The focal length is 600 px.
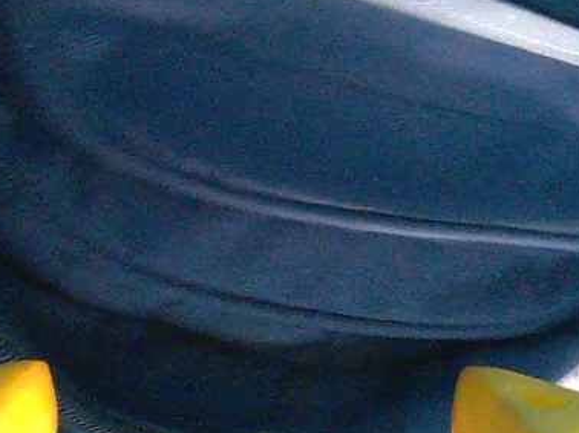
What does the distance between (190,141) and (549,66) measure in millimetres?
106

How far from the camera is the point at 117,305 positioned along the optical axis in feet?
0.489

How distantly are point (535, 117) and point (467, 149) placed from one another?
0.082 feet

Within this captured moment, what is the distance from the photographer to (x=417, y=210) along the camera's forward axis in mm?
165

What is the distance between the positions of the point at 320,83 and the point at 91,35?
0.054 metres

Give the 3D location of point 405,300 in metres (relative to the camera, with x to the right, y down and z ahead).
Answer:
(0.033, 0.024, 0.176)

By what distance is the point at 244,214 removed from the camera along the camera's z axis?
14.6cm

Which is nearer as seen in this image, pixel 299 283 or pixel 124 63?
pixel 124 63

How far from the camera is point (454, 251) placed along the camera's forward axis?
0.578 ft

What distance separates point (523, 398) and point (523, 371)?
126 millimetres

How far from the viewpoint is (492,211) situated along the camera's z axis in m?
0.176

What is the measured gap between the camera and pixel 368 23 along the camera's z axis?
0.142m

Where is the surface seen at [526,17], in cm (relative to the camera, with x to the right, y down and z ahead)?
(6.5, -5.5, 16.5)

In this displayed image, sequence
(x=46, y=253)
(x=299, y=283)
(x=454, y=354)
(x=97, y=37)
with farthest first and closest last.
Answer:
(x=454, y=354), (x=299, y=283), (x=46, y=253), (x=97, y=37)

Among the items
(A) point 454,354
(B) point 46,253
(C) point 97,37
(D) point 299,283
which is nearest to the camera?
(C) point 97,37

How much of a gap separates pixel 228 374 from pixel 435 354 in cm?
6.6

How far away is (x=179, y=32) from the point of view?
0.403ft

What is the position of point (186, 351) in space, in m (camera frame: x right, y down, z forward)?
(-0.028, 0.036, 0.160)

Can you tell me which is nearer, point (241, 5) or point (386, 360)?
point (241, 5)

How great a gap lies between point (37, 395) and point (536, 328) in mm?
165

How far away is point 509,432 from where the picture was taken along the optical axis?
80mm

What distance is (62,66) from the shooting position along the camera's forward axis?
11.7 centimetres

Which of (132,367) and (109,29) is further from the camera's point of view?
(132,367)
